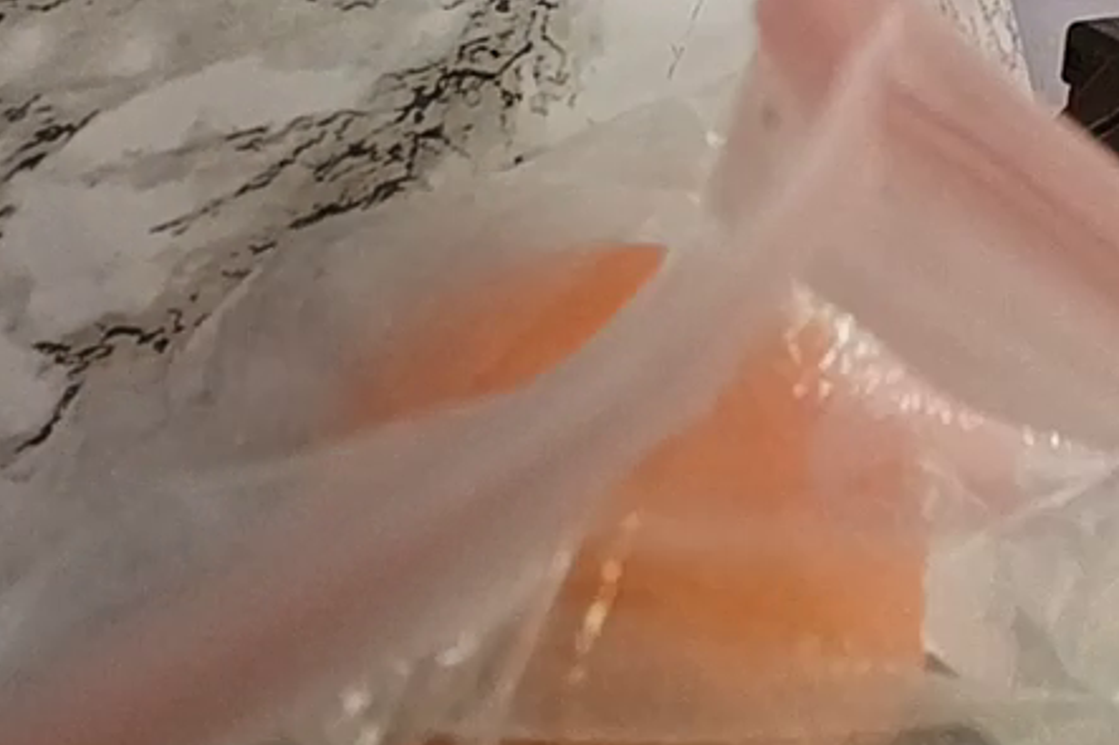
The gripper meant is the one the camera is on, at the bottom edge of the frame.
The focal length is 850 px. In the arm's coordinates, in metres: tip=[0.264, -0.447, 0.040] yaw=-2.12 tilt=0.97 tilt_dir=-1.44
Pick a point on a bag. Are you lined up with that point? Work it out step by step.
Bag: at (569, 536)
Going straight down, the gripper lands at: (470, 675)
Error right in the picture ≈ 0.019 m
Error up in the picture ≈ 0.017 m
Picture right, in the arm's axes = (cos(yaw), sin(yaw)) = (cos(-2.12), sin(-2.12)) = (-0.522, -0.853)
Picture up, in the arm's axes = (-sin(yaw), cos(yaw)) = (0.853, -0.522)
Move = error right × picture right + error up × picture up = 0.019 × (-0.522, -0.853) + 0.017 × (0.853, -0.522) = (0.005, -0.025) m
Goal = tip + move = (0.264, -0.447) + (0.005, -0.025) = (0.269, -0.472) m
Length of the move = √(0.005² + (-0.025)²) = 0.025 m
Lined up (within 0.02 m)? 0.025 ≥ 0.02, so no
